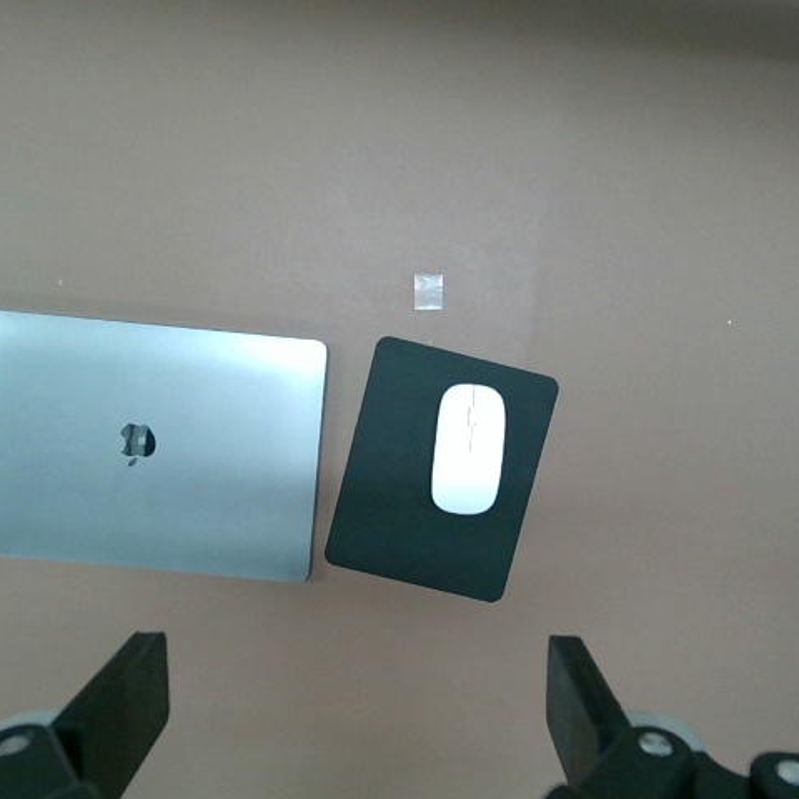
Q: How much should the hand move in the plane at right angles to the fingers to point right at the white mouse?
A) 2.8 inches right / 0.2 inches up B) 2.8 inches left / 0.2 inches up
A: A
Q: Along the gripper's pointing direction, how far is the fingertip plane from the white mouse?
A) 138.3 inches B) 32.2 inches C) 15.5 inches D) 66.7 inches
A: C
